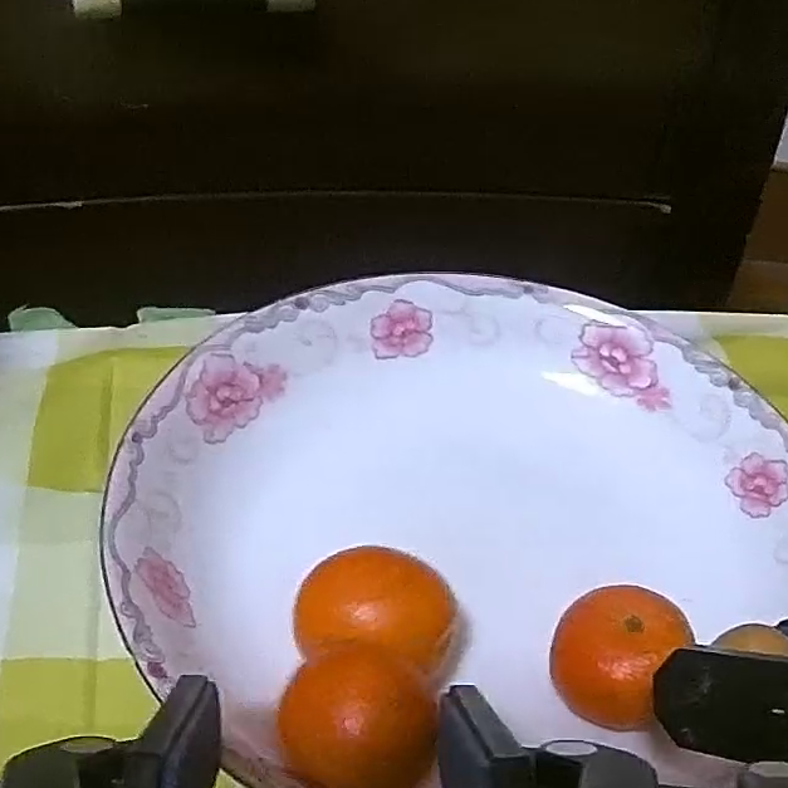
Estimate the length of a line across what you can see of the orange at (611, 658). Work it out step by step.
Real span: about 3.1 cm
Opposite edges: (583, 717), (646, 589)
Apparent span = sqrt((646 - 583)^2 + (717 - 589)^2) = 143 px
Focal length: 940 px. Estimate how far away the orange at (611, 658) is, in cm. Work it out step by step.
Distance = focal length * real span / apparent span = 940 * 3.1 / 143 = 20.4 cm
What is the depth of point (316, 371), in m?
0.266
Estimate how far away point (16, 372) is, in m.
0.287
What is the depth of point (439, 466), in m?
0.257
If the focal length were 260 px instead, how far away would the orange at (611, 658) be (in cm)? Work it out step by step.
Distance = focal length * real span / apparent span = 260 * 3.1 / 143 = 5.6 cm
